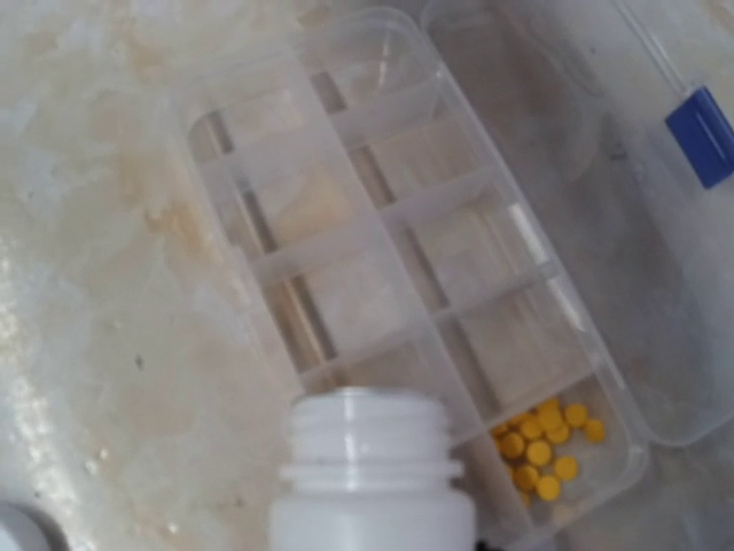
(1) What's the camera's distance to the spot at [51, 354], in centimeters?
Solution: 12.8 cm or so.
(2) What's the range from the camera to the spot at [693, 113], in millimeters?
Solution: Depth: 149 mm.
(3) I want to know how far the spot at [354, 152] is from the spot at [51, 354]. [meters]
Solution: Somewhere around 0.090 m.
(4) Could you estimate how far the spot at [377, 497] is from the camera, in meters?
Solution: The depth is 0.077 m.
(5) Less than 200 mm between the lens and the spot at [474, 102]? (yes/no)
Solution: yes
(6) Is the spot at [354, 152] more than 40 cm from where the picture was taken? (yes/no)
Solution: no
